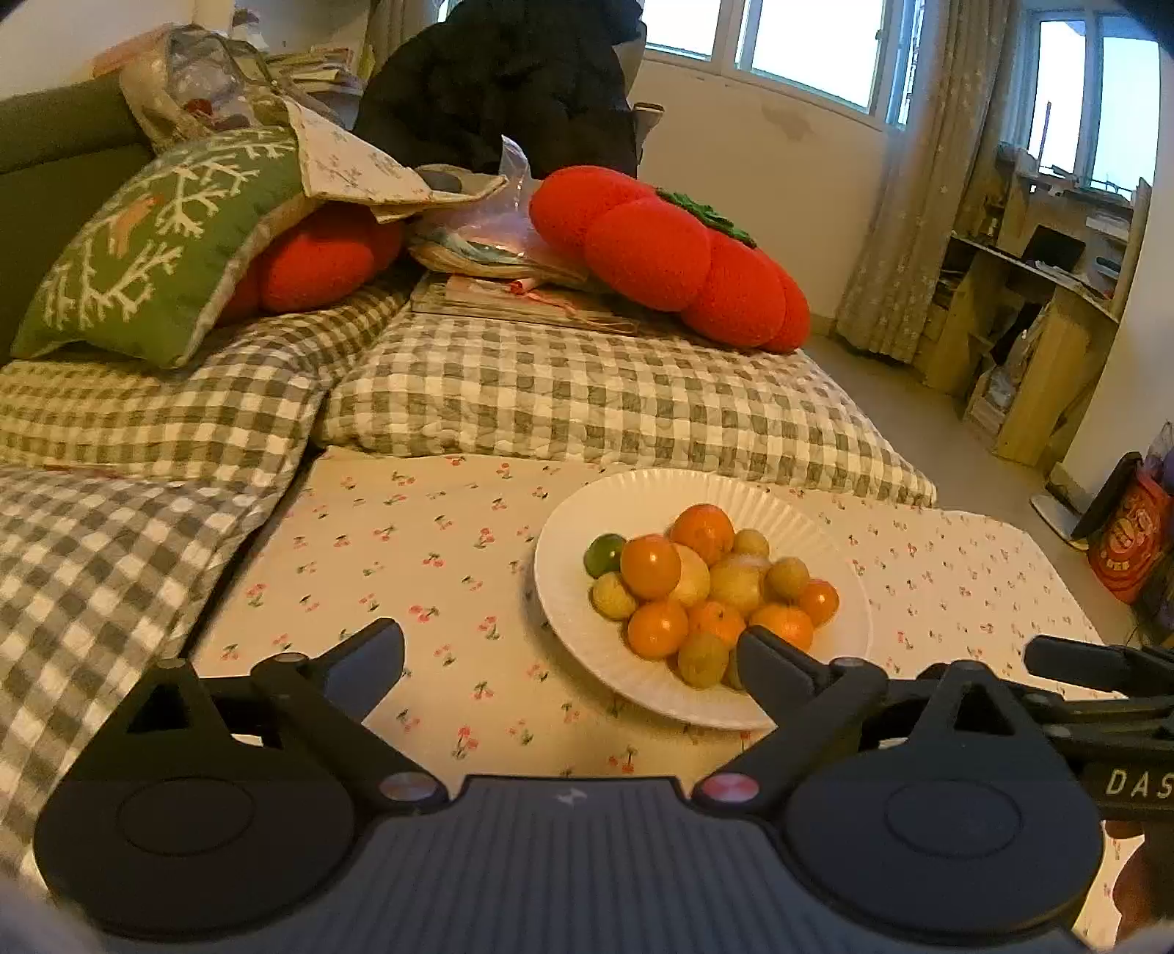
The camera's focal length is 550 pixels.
Nudging the green pillow seen at (148, 273) so it sits nearer the image's vertical centre line means moving it which way, right or left?
Right
Which way should the green pillow seen at (148, 273) slide to get closer to the centre of the photo, left or right?
Right
If a cord tied at the lens exactly reached the glossy orange-red round fruit seen at (650, 561), would it be too short for the dark coat?
Yes
Pulled directly away from the camera, would the dark coat lead the way ahead of the glossy orange-red round fruit seen at (650, 561)?
Yes
